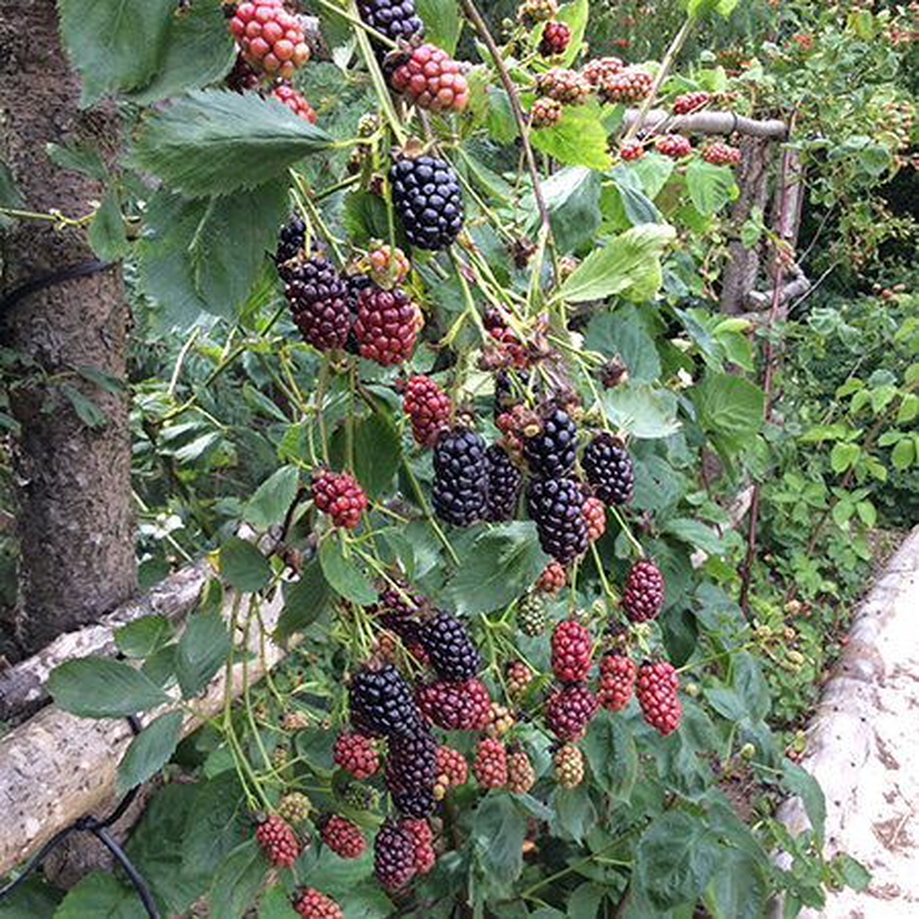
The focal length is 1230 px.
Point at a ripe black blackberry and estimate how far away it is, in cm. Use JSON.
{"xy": [460, 476], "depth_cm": 41.0}
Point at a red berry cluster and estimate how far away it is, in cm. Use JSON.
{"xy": [431, 80], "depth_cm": 33.6}
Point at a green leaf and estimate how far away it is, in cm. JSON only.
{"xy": [223, 141], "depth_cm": 32.4}
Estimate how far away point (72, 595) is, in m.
0.584
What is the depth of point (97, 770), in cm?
54.0
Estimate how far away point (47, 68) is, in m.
0.507
